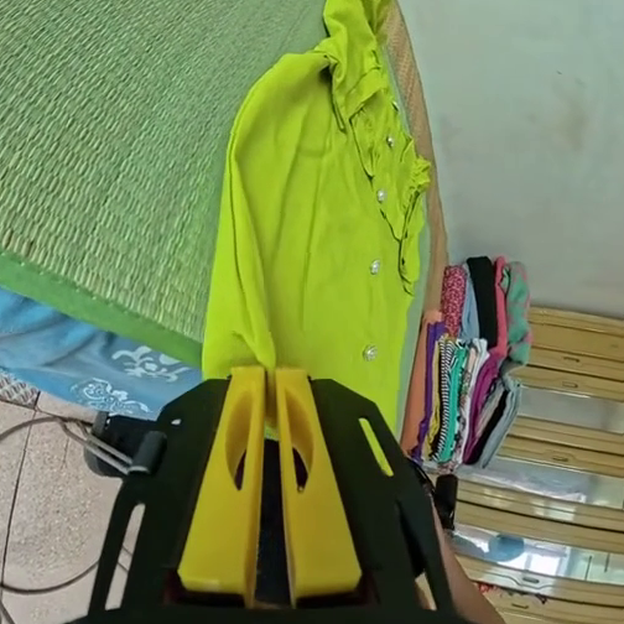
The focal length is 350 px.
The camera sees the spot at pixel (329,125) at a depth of 46.5 centimeters.
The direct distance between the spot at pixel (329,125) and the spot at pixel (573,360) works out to 208.7 centimeters.
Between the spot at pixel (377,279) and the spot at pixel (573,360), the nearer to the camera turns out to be the spot at pixel (377,279).
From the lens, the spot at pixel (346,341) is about 52.5 centimeters away.
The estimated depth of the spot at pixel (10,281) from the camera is 12.7 centimeters.
